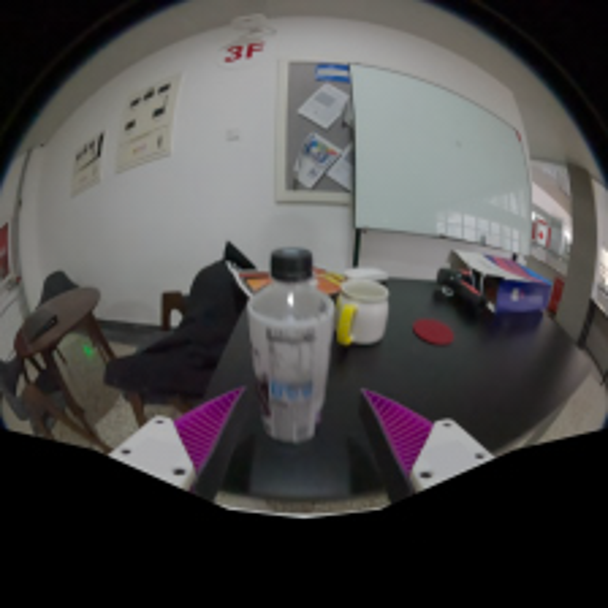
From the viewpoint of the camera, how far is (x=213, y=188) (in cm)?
123.2

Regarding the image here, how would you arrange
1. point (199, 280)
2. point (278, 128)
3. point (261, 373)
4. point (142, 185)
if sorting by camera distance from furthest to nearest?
point (142, 185) > point (278, 128) > point (199, 280) > point (261, 373)

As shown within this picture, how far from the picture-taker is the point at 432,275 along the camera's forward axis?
1.381m

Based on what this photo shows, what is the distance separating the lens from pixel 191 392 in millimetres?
567

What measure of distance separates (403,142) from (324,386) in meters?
1.038

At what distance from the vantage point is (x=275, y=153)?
1131mm

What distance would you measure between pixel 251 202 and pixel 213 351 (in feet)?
3.258

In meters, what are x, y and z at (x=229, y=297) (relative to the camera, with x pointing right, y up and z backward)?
(-0.229, 0.019, -0.700)

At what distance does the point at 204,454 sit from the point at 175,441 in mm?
14

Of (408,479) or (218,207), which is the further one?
(218,207)

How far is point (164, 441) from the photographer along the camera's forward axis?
2.98 inches

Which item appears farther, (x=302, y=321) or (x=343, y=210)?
(x=343, y=210)

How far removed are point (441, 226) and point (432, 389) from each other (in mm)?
870

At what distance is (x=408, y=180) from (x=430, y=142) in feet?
0.826

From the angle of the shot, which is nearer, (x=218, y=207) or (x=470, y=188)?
(x=470, y=188)

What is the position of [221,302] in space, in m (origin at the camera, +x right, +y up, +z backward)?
(-0.250, 0.002, -0.685)

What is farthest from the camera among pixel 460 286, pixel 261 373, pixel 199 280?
pixel 199 280

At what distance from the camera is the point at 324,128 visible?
41.85 inches

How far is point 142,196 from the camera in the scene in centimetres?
121.7

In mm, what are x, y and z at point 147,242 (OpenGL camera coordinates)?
(-1097, 423, -1358)

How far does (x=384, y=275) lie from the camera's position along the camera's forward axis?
2.106 ft

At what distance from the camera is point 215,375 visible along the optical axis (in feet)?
1.001

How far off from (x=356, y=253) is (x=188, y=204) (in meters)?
1.060
